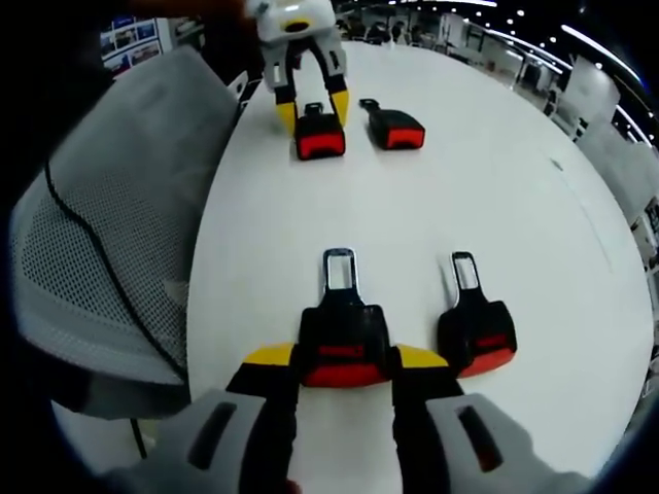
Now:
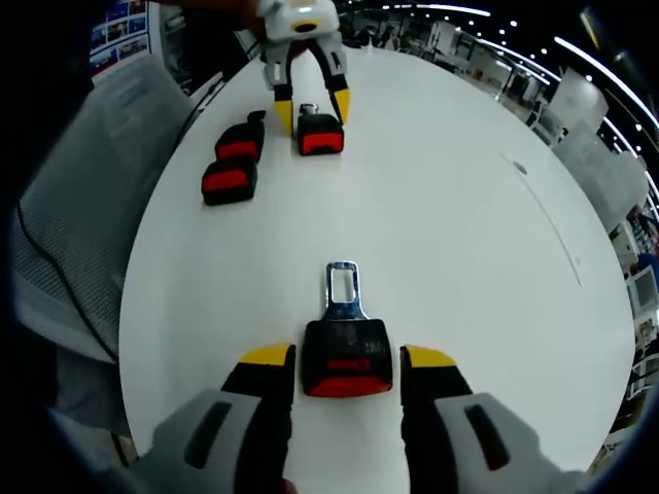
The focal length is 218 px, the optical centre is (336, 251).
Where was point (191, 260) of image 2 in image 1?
[289, 257]
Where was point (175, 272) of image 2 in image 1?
[269, 271]
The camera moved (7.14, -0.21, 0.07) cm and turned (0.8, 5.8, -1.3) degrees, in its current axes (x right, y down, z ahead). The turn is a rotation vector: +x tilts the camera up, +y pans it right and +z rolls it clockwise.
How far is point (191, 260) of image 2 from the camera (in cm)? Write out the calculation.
Match in image 1: (289, 257)
Lens distortion: too large to triangulate
Depth ≈ 15.4 cm
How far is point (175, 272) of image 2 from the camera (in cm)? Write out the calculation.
Match in image 1: (269, 271)
Lens distortion: too large to triangulate
Depth ≈ 14.7 cm
